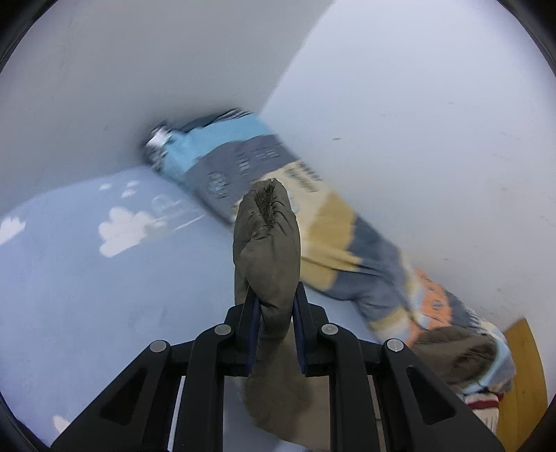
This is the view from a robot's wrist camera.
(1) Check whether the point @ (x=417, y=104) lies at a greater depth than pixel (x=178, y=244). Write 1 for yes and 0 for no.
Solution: 1
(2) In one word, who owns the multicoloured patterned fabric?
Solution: Unknown
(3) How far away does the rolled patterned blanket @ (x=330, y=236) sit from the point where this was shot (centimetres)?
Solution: 49.7 centimeters
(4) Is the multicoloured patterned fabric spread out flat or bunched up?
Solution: It is bunched up into a long roll rather than spread out flat.
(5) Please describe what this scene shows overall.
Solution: A black gripper reaches in from the bottom edge toward a dark olive-brown, puffy piece of fabric. Behind it, a long multicoloured patterned fabric lies across a blue-grey surface with white flower shapes. The upper part of the view is mostly plain and pale.
